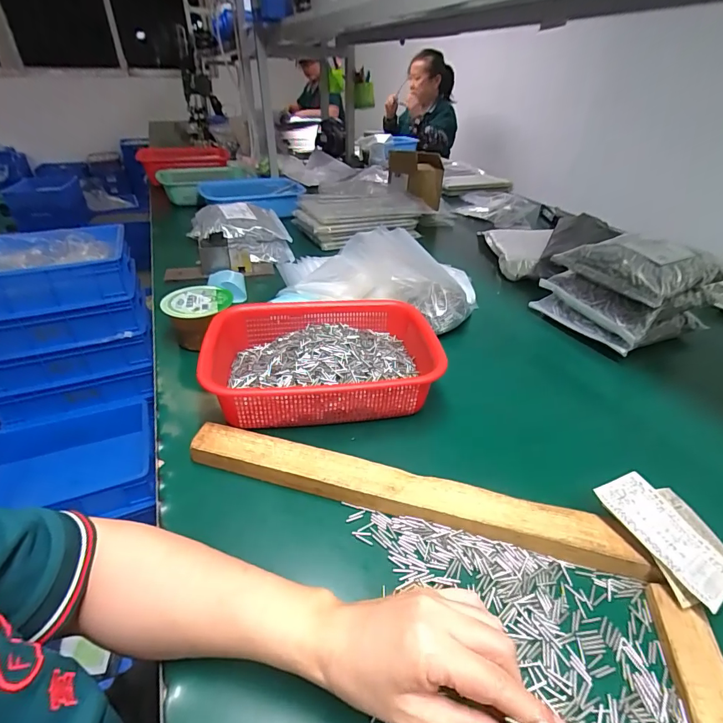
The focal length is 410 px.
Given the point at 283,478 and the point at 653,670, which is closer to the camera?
the point at 653,670

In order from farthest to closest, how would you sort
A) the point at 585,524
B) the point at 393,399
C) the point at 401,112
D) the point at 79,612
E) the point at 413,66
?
1. the point at 401,112
2. the point at 413,66
3. the point at 393,399
4. the point at 585,524
5. the point at 79,612

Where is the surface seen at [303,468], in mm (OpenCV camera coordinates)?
(-59, 107, 409)

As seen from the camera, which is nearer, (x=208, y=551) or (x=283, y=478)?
(x=208, y=551)

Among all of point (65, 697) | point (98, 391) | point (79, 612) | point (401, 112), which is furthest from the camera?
point (401, 112)

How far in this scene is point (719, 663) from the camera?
287mm

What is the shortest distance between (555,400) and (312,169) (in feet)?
4.86

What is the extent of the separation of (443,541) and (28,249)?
123.5 centimetres

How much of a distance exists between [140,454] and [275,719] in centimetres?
109.4

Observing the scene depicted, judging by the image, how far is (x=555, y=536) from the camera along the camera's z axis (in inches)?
14.02

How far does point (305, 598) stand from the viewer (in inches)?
10.76

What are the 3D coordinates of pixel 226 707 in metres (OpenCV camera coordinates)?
(-0.090, 0.232, 0.274)

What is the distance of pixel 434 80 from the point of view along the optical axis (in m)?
2.04

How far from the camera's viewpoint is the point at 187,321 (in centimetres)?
57.3

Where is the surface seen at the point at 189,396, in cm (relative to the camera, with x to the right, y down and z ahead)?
(-23.0, 4.7, 54.5)

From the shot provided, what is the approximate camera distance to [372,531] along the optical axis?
0.38 meters

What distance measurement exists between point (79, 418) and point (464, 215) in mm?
1246

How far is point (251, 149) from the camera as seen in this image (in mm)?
1779

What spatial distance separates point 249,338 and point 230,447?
20.8cm

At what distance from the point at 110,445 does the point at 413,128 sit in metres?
2.00

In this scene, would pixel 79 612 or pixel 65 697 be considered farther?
pixel 79 612

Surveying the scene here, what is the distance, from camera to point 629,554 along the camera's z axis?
34.3cm

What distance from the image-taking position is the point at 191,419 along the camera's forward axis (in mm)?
498
